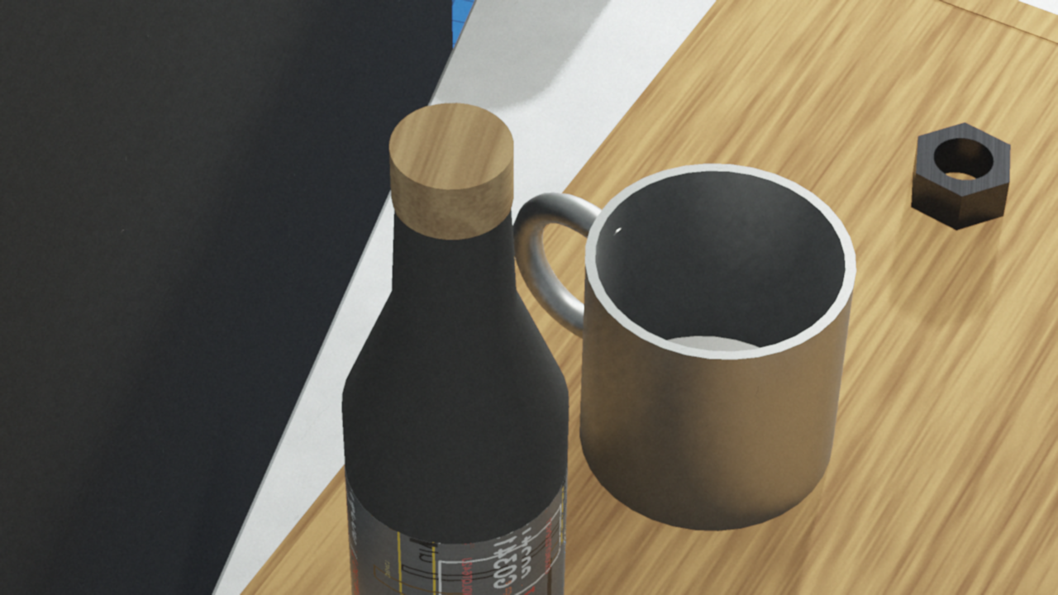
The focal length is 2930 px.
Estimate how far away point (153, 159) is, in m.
1.312
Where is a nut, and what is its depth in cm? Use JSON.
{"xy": [965, 159], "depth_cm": 102.1}
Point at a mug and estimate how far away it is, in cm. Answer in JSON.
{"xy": [712, 294], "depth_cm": 95.2}
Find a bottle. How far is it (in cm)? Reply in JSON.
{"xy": [455, 385], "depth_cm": 73.5}
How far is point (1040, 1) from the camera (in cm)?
153.8
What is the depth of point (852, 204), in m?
1.015
